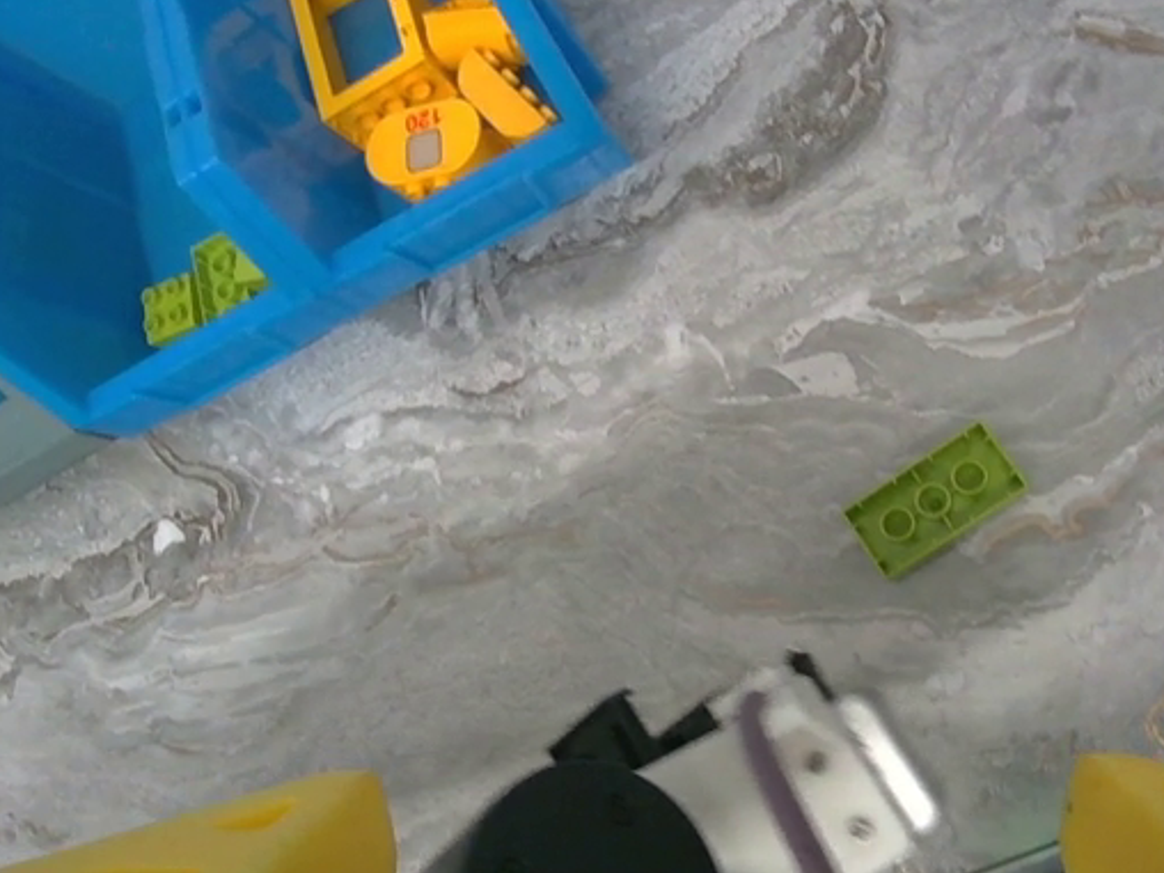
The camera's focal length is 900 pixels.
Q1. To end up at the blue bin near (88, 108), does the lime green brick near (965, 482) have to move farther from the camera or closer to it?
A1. Farther

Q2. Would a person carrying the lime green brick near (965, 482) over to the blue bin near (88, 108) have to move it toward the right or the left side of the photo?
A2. Left

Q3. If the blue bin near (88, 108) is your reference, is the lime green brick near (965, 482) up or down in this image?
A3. Down

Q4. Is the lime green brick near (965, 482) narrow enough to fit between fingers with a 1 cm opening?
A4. No

